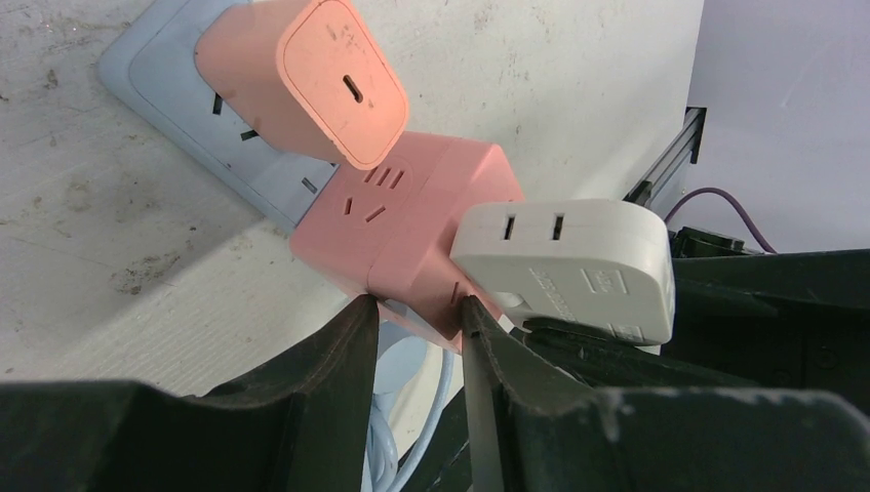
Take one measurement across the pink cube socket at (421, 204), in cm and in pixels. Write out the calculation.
True size ~ 5.8 cm
Endpoints: (375, 294), (456, 138)
Size in the image = sqrt((456 - 375)**2 + (294 - 138)**2) = 176 px
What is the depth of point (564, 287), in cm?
12.7
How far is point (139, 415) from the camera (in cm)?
3.4
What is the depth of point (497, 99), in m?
0.275
